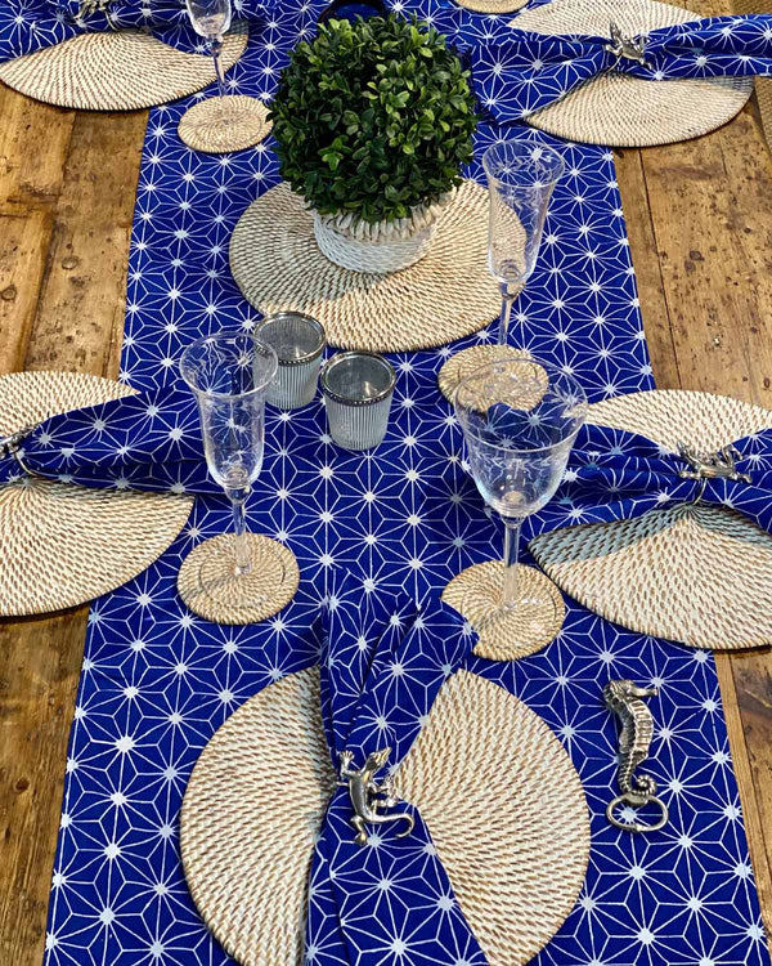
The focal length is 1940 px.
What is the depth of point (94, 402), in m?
1.86
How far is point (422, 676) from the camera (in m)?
1.64
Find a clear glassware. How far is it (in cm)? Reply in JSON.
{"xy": [519, 447], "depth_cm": 170.9}
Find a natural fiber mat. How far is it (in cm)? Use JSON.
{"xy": [359, 295], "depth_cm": 197.7}
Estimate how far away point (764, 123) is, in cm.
224.9
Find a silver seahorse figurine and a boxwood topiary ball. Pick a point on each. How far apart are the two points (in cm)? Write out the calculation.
Silver seahorse figurine: pixel (633, 751), depth ≈ 161.0 cm
Boxwood topiary ball: pixel (373, 117), depth ≈ 183.5 cm
Difference in the image plane ≈ 60.9 cm
Depth difference = 183.5 - 161.0 = 22.5 cm
Straight-line distance = √(difference in the image plane² + depth difference²) = √(60.9² + 22.5²) = 64.9 cm
